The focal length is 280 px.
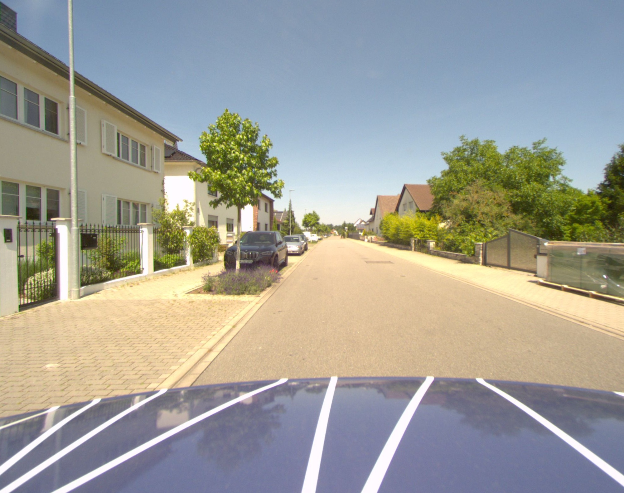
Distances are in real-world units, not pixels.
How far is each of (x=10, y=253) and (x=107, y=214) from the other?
6683 mm

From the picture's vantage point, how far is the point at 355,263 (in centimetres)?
1529

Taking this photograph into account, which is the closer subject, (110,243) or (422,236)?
(110,243)

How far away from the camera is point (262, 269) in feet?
31.7

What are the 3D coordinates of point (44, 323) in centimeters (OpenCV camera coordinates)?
(-493, 141, 578)

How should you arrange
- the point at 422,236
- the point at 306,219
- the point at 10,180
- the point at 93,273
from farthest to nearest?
the point at 306,219 → the point at 422,236 → the point at 10,180 → the point at 93,273

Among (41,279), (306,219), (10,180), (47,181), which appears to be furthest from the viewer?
(306,219)

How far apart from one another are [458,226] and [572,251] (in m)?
9.47

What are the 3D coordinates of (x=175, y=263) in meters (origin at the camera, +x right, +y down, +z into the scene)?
(-5.53, 0.66, 12.24)

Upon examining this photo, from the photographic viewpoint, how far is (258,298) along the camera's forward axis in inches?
299

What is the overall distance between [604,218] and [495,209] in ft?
82.4

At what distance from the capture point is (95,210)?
11464mm

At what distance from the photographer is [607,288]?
18.2ft

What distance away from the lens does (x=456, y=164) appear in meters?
23.8

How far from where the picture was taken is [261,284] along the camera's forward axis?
8.14m

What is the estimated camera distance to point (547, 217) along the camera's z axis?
67.9ft

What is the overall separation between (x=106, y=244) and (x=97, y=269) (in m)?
0.85

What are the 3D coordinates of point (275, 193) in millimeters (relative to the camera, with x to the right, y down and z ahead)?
(-1023, -1577, 8469)

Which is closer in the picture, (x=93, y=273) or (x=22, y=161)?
(x=93, y=273)

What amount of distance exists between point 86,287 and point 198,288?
101 inches

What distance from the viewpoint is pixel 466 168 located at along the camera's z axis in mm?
23739

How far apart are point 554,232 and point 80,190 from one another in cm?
3632

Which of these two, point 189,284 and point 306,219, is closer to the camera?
point 189,284
